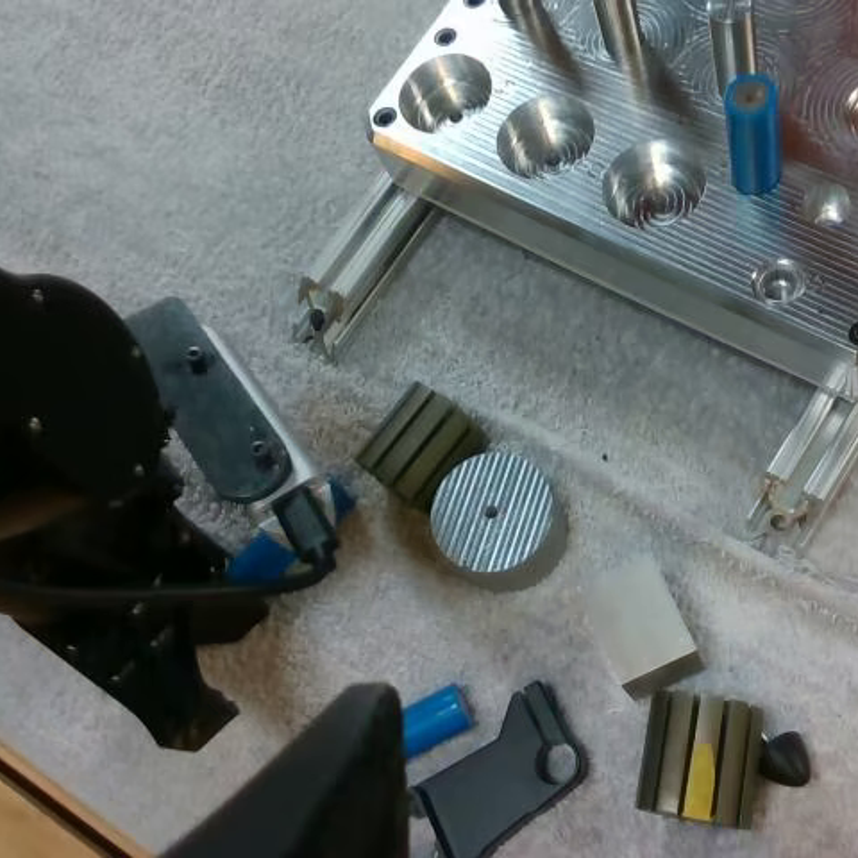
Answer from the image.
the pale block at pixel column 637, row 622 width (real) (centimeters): 3.1
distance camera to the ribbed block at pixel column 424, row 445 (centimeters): 43.0
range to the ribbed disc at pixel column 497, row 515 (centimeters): 41.8
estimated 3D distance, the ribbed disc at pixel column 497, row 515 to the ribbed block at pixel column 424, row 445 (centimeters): 4.2
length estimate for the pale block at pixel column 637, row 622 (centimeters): 4.6
